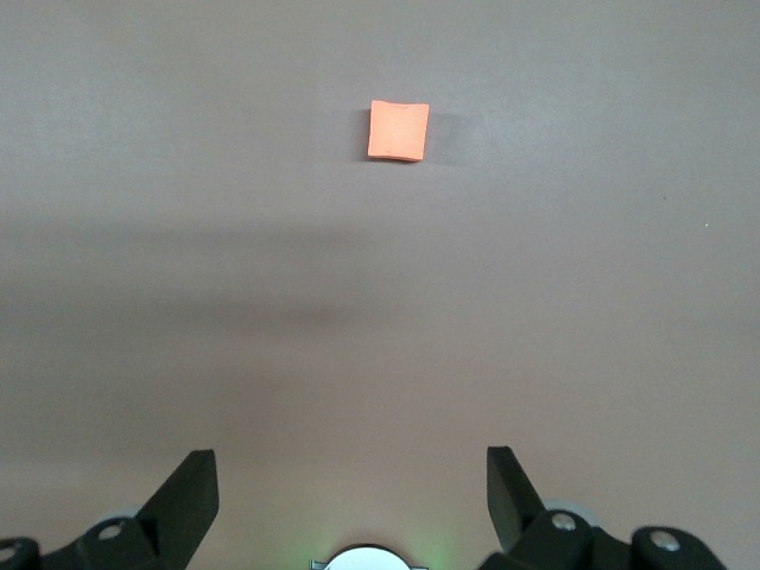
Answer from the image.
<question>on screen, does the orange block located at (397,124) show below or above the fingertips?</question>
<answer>above</answer>
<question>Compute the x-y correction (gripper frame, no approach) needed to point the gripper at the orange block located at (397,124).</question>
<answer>3.0cm right, then 20.1cm up</answer>
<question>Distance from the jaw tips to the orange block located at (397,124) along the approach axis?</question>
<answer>37.8cm</answer>
